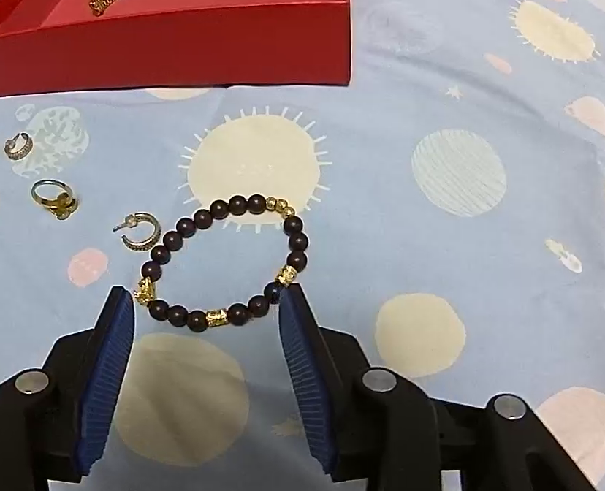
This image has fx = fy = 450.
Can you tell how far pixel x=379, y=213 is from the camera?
I'd say 189 mm.
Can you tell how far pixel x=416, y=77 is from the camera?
I'd say 226 mm.
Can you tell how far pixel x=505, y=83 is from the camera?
I'd say 223 mm.
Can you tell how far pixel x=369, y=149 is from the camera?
I'd say 205 mm.
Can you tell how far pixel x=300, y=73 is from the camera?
I'd say 217 mm.
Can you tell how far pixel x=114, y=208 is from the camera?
I'd say 192 mm.
